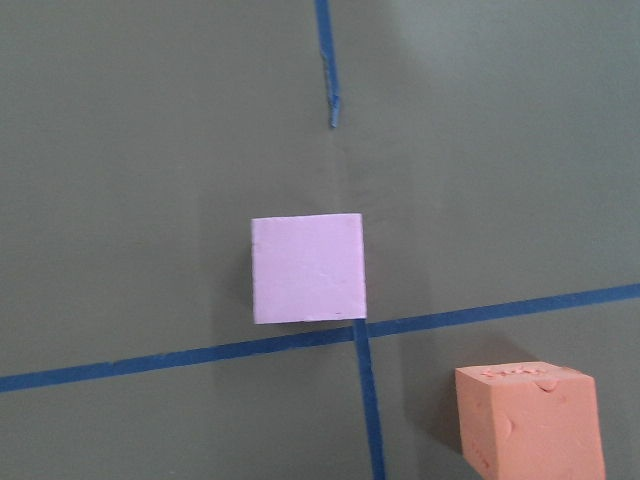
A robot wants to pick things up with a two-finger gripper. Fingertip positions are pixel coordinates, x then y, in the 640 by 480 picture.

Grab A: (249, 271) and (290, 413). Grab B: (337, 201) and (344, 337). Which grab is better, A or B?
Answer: B

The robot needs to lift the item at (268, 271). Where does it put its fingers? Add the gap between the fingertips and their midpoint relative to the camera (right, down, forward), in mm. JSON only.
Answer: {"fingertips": [[239, 273], [374, 265]], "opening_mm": 84, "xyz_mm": [-8, 17, 288]}

